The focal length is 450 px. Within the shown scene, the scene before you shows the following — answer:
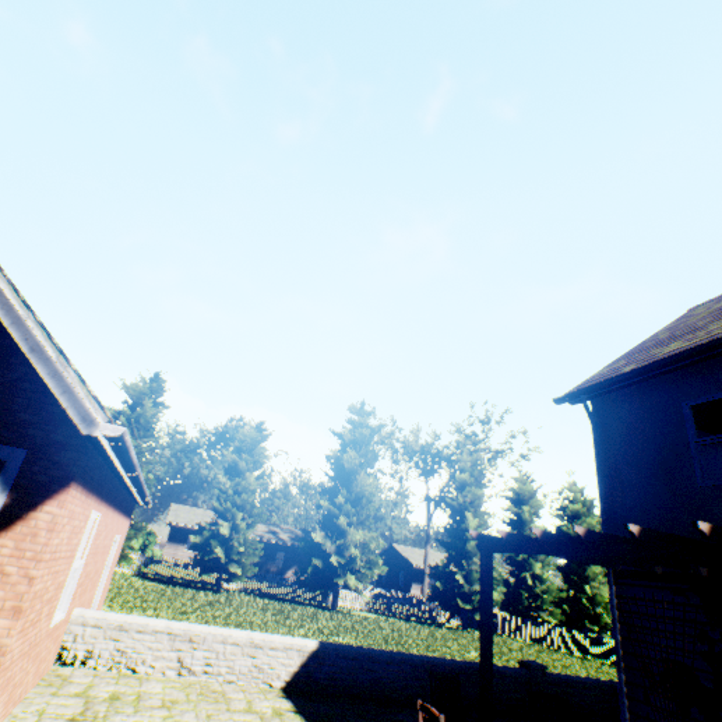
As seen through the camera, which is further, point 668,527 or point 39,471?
point 668,527

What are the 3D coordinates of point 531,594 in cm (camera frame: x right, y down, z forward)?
(1271, 1771, 3540)

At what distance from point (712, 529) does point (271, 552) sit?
170 feet

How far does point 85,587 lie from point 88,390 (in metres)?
5.74

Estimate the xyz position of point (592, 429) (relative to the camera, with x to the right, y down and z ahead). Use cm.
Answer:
(525, 157, 1074)

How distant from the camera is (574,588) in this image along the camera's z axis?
3742 cm

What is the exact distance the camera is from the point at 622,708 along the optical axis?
336 inches

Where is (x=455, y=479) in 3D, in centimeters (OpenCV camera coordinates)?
(712, 917, 3536)

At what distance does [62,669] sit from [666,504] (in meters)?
11.1

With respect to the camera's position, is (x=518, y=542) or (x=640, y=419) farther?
(x=640, y=419)

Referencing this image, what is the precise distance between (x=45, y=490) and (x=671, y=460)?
1039cm

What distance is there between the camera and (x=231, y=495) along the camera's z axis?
2773 centimetres

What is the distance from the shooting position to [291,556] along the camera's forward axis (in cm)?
5140

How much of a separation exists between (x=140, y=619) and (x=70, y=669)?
1.20 m

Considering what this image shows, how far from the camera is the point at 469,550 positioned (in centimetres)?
3304

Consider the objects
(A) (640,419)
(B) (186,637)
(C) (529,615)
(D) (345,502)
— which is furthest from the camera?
(C) (529,615)

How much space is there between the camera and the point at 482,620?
7866mm

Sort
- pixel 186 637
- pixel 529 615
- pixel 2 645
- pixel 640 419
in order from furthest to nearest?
1. pixel 529 615
2. pixel 640 419
3. pixel 186 637
4. pixel 2 645

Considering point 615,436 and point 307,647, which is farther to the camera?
point 615,436

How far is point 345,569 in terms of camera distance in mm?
27776

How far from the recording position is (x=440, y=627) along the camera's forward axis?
29.7 metres

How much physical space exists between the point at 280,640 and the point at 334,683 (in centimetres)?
139

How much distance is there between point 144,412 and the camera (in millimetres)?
27218
